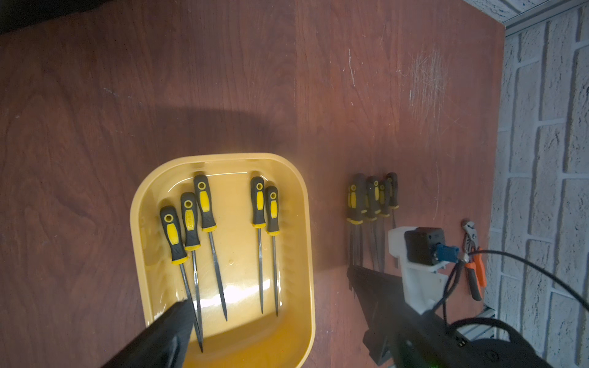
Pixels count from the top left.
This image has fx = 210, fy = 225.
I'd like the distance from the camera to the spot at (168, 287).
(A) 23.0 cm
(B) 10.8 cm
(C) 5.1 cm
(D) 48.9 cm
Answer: (A) 23.0 cm
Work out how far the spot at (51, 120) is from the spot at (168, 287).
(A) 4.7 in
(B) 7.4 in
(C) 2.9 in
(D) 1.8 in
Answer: (B) 7.4 in
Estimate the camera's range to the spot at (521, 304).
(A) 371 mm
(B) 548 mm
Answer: (B) 548 mm
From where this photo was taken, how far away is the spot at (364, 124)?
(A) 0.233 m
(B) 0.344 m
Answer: (B) 0.344 m
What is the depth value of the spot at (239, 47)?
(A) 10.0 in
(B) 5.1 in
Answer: (A) 10.0 in
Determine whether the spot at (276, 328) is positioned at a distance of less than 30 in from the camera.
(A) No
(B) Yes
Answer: (B) Yes
